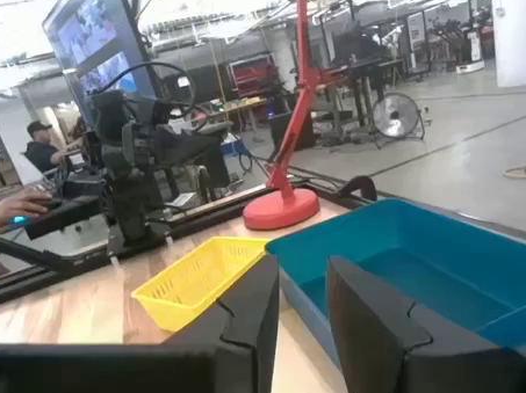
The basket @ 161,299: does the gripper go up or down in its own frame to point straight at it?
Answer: down
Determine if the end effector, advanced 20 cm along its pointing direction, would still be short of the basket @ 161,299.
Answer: Yes
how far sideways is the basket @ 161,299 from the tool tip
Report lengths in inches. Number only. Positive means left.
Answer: 5.2
